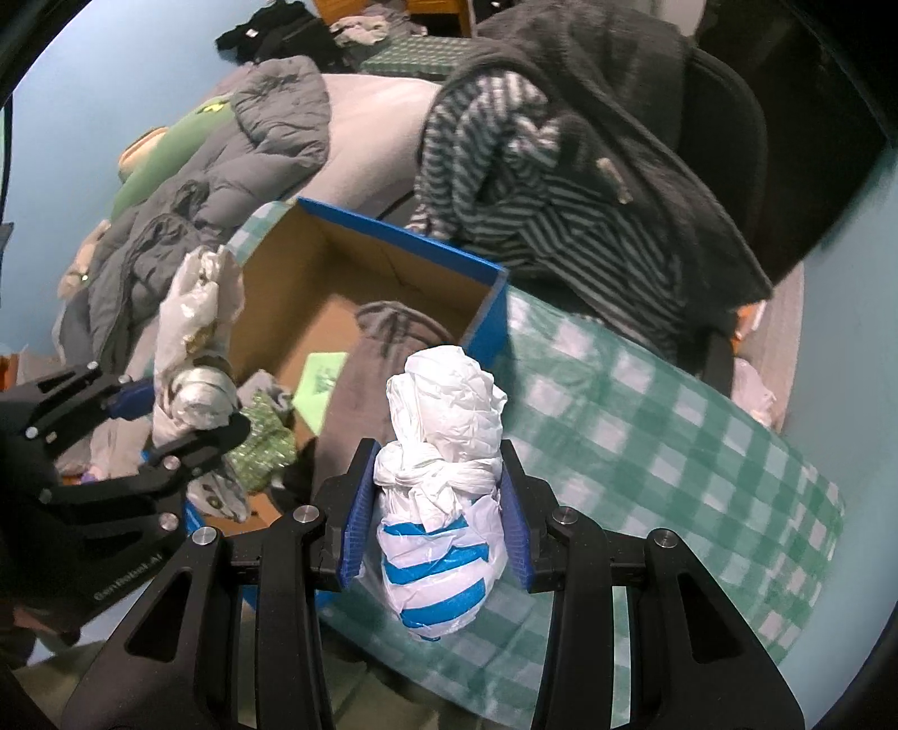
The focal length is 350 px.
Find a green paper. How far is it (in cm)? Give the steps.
Pixel: (322, 368)
Opposite edges: (304, 420), (328, 352)
Size in pixels = sqrt((328 - 304)^2 + (420 - 352)^2) = 72 px
Physical size ≈ 7.5 cm
Depth = focal length * physical size / size in pixels = 350 * 7.5 / 72 = 36.5 cm
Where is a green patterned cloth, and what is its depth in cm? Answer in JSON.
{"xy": [631, 442], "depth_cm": 26.9}
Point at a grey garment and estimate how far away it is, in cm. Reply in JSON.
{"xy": [397, 331], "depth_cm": 28.2}
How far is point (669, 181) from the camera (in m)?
0.282
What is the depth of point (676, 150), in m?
0.288
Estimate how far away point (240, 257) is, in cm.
43.7
